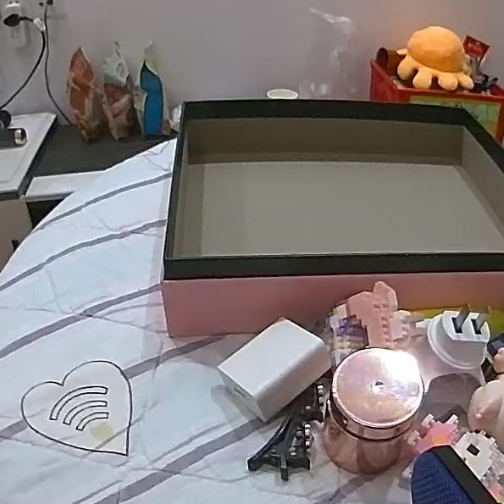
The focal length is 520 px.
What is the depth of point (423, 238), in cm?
38.3
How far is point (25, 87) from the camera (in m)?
1.266
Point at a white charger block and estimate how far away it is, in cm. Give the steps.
Position in the image: (285, 359)
Edge pixels: (238, 398), (314, 334)
Size in pixels = sqrt((314 - 238)^2 + (398 - 334)^2) = 99 px
True size ≈ 5.4 cm
Depth = focal length * true size / size in pixels = 520 * 5.4 / 99 = 28.4 cm
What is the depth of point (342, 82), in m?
1.179
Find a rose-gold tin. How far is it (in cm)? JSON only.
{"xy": [374, 386], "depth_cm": 23.3}
